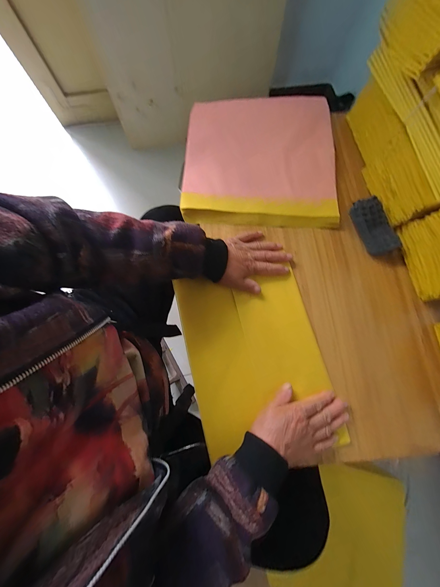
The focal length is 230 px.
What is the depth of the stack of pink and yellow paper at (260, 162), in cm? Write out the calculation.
Edge pixels: (184, 163), (335, 163)
True size: about 30.8 cm
Size in the image = 335 - 184 = 151 px
Distance = focal length * true size / size in the image = 230 * 30.8 / 151 = 46.9 cm
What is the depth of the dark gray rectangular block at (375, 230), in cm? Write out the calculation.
Edge pixels: (359, 200), (388, 255)
True size: about 11.6 cm
Size in the image = sqrt((388 - 359)^2 + (255 - 200)^2) = 62 px
Distance = focal length * true size / size in the image = 230 * 11.6 / 62 = 43.0 cm
